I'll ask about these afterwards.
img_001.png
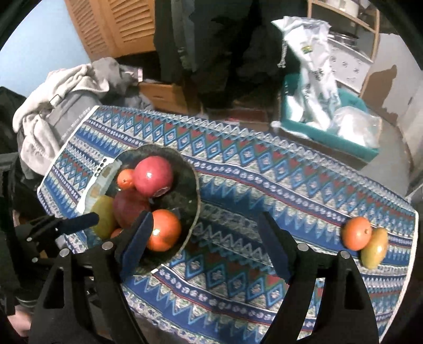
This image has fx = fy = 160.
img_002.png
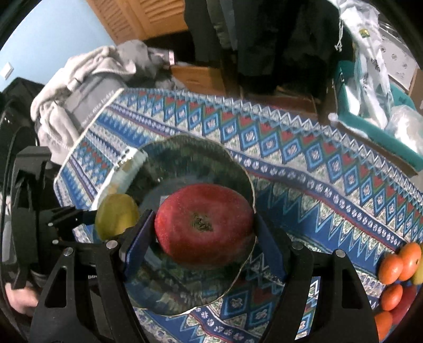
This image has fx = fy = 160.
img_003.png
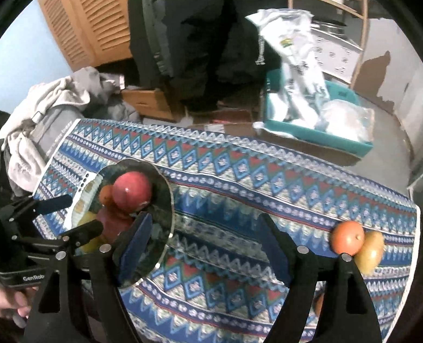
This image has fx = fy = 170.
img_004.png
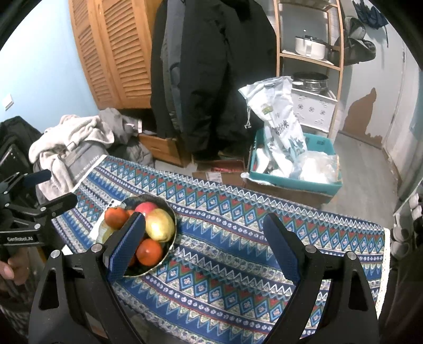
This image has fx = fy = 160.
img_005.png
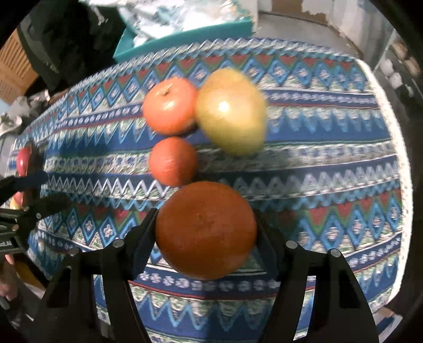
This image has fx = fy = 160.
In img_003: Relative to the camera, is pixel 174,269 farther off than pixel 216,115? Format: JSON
{"estimate": false}
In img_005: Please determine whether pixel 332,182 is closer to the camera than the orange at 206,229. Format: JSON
{"estimate": false}
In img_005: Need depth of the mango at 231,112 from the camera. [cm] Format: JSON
{"estimate_cm": 11.5}
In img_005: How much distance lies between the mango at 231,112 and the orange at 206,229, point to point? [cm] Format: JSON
{"estimate_cm": 8.4}
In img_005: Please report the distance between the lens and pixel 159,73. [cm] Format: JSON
{"estimate_cm": 19.9}
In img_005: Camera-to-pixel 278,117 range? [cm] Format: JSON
{"estimate_cm": 16.6}
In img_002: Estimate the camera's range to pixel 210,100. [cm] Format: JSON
{"estimate_cm": 28.7}
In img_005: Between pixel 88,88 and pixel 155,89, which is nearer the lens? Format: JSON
{"estimate": "pixel 155,89"}
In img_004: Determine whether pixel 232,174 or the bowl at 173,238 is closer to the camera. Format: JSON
{"estimate": "bowl at 173,238"}
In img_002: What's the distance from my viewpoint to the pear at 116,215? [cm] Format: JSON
{"estimate_cm": 15.9}
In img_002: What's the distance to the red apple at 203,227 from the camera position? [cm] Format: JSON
{"estimate_cm": 9.0}
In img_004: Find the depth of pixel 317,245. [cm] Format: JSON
{"estimate_cm": 30.6}
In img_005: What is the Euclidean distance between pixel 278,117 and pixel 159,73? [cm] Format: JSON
{"estimate_cm": 17.3}
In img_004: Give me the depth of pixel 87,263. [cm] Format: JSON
{"estimate_cm": 5.6}
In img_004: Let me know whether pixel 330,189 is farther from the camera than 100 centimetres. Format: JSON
{"estimate": false}
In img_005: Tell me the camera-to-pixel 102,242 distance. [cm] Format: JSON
{"estimate_cm": 15.7}
